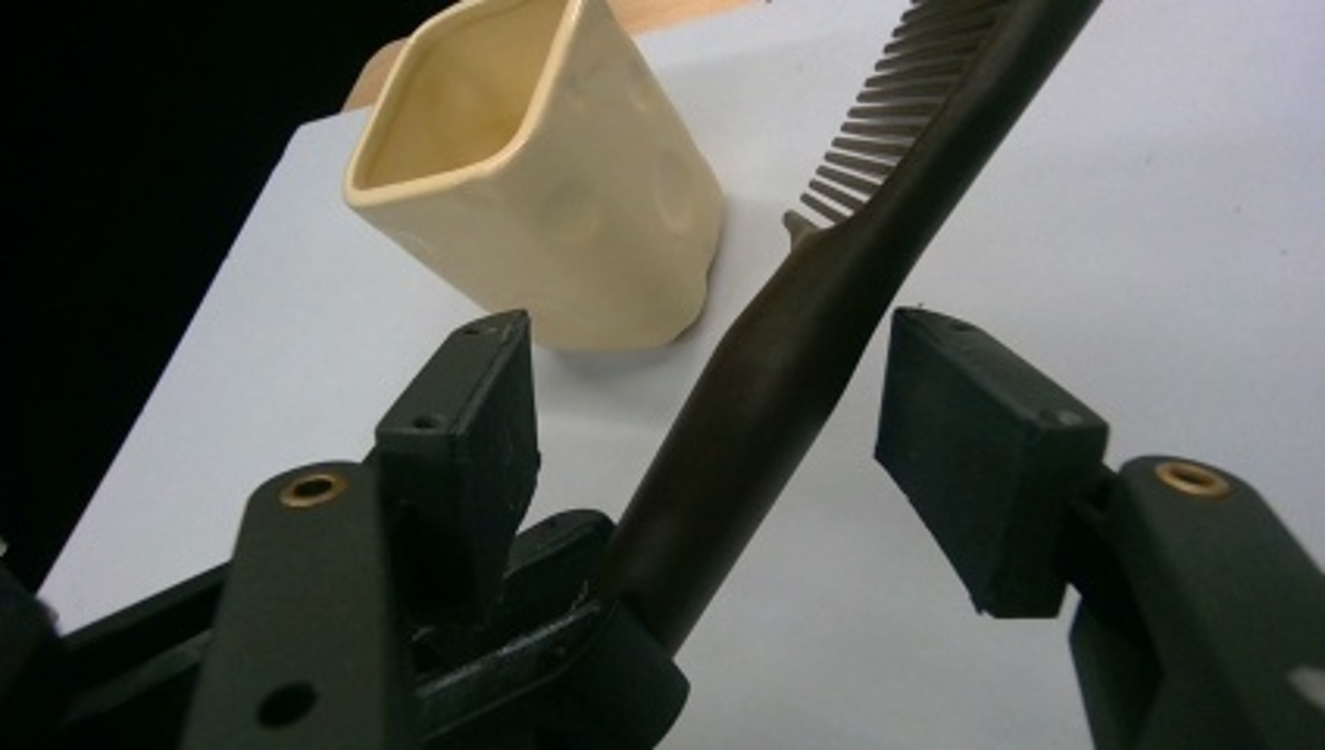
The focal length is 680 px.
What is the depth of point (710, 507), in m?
0.097
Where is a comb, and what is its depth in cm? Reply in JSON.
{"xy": [973, 54], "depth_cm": 7.8}
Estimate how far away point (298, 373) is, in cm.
38.9
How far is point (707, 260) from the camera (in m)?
0.263
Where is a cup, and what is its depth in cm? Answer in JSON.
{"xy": [532, 176], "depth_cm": 18.4}
